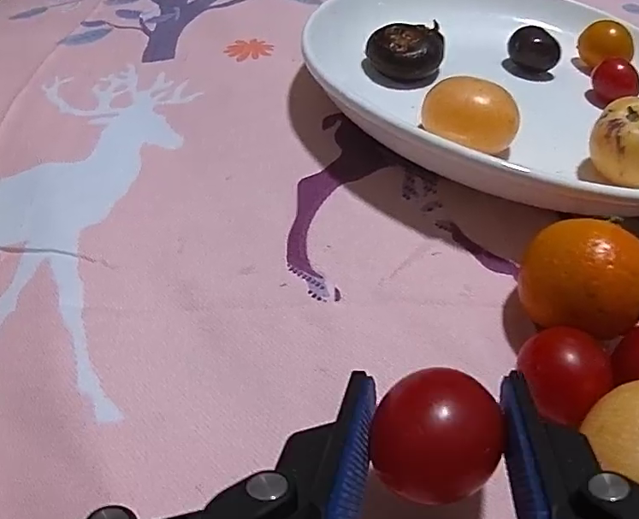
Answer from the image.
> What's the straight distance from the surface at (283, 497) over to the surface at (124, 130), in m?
0.233 m
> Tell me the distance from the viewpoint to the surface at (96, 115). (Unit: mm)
272 mm
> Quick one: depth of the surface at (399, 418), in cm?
10.7 cm
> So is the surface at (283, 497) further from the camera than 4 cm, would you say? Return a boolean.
True
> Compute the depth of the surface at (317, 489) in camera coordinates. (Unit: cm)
8.3 cm
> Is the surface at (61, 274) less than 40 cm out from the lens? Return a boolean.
True
